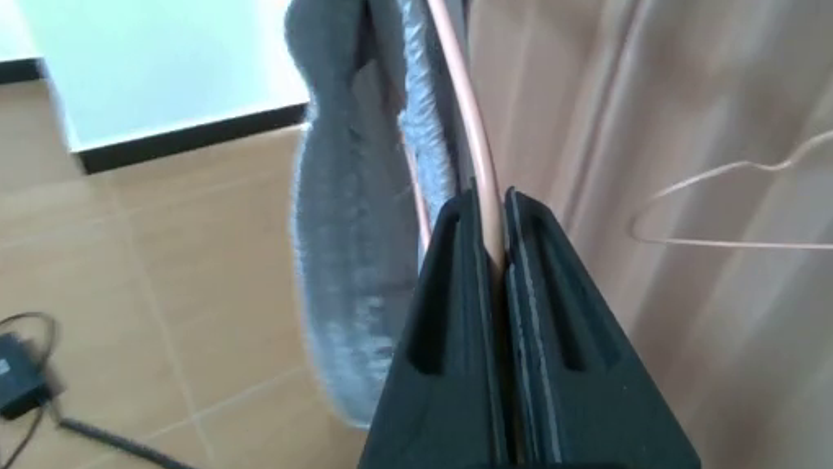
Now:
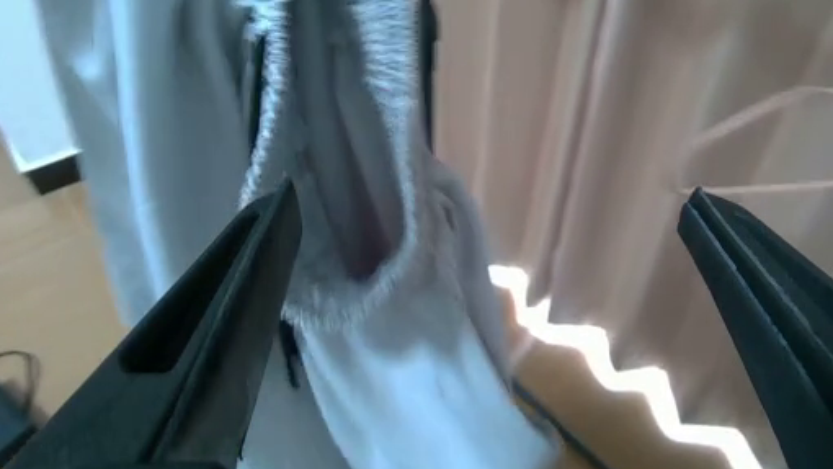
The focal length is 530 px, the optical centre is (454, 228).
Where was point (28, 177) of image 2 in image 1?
[78, 157]
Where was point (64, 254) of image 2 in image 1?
[98, 231]
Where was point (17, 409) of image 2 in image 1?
[33, 366]
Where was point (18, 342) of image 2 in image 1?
[44, 306]
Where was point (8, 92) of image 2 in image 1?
[74, 78]
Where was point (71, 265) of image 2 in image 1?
[102, 242]
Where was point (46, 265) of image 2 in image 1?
[80, 239]
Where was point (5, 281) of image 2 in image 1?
[41, 249]
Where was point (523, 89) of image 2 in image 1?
[540, 131]
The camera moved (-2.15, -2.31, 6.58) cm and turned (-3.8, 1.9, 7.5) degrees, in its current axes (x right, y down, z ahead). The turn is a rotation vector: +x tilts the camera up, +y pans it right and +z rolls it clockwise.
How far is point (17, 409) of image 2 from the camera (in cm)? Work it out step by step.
Match in image 1: (33, 366)
Lens distortion: too large to triangulate
Depth by eye ≈ 107.9 cm
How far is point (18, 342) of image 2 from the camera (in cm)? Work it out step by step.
Match in image 1: (44, 306)
Lens distortion: small
Corrected for the turn = (44, 306) rotated by (3.8, -1.9, -7.5) degrees = (32, 327)
Parallax in y = 327 - 342 = -15 px
Pixels from centre = 327 - 228 = 99 px
Depth = (focal length * move down - pixels from centre * move ahead) / parallax = (530 * (-2.31) - 99 * 6.58) / (-15) = (-1224.3 - 651.42) / (-15) = -1875.72 / (-15) = 125.0 cm
